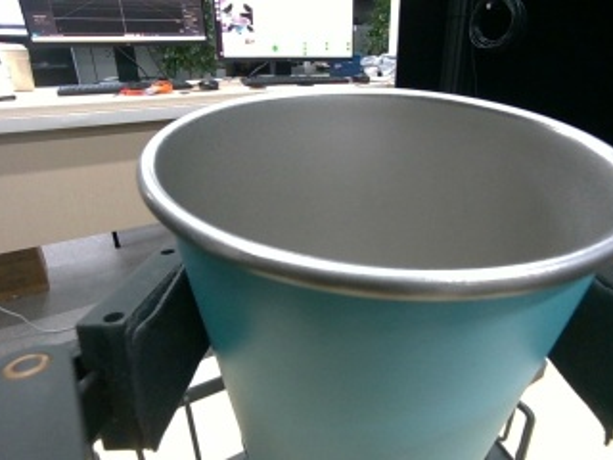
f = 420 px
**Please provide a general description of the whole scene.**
A blue-green cup with a silver rim and a grey interior fills much of the foreground, with dark gripper jaws on either side of it. Behind it stands a light-coloured desk holding monitors, a keyboard and other small items. Some green foliage is visible behind the monitors, and a dark area occupies the upper right.

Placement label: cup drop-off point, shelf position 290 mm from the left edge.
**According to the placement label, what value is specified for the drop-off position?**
The label specifies a value of 290 mm.

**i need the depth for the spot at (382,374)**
5.4 centimetres

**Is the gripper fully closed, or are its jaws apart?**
Open, with its jaws apart.

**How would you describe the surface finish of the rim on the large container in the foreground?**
Smooth, shiny and metallic.

